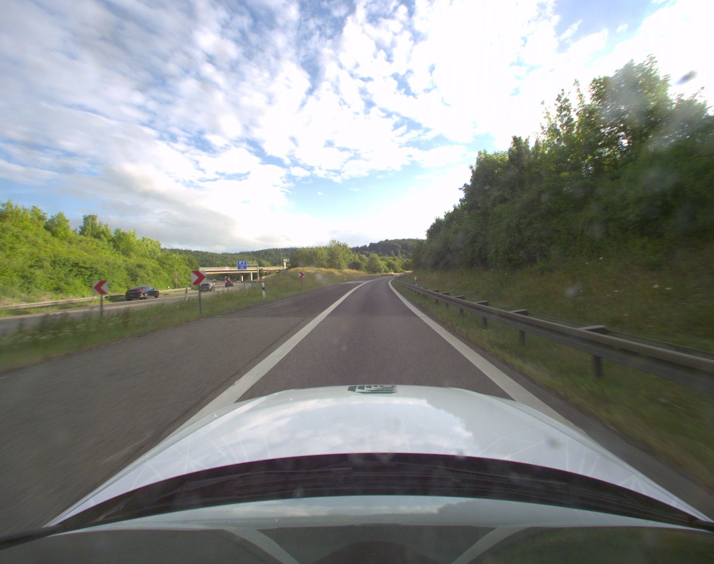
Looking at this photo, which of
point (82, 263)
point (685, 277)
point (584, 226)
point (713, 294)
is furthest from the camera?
point (82, 263)

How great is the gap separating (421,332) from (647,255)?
7676 mm

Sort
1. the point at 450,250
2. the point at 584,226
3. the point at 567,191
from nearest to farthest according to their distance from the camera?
the point at 584,226
the point at 567,191
the point at 450,250

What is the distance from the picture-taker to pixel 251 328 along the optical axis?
8.56 meters

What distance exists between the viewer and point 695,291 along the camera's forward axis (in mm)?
6507

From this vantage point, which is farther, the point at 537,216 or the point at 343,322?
the point at 537,216

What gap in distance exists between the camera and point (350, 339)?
691 cm

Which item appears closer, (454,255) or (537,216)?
(537,216)

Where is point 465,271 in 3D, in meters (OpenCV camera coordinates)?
(9.16, -0.91, 24.53)

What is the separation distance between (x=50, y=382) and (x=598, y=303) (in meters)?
12.2

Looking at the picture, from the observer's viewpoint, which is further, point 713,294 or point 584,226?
point 584,226

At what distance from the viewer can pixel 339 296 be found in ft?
65.6

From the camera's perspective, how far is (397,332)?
304 inches

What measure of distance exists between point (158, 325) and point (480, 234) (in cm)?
1908

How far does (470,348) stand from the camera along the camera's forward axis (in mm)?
5930

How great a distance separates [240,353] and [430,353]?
3.69m

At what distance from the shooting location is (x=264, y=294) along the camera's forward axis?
17.9m

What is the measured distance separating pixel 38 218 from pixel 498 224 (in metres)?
67.4

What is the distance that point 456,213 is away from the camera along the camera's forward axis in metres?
38.8

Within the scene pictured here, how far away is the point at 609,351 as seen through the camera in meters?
3.51

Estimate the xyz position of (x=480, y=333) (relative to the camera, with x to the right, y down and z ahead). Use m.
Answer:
(2.94, 1.21, 6.98)

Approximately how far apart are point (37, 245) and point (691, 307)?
58.2 metres

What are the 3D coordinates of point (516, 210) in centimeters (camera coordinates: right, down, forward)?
(945, -418, 1712)
